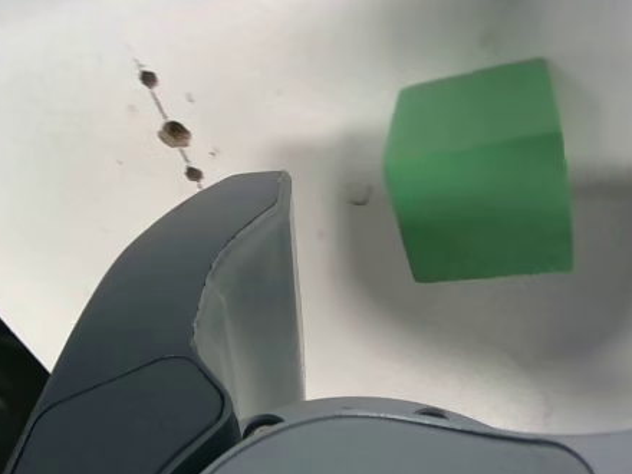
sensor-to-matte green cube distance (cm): 12.3
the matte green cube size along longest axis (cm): 5.4
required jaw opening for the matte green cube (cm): 3.8
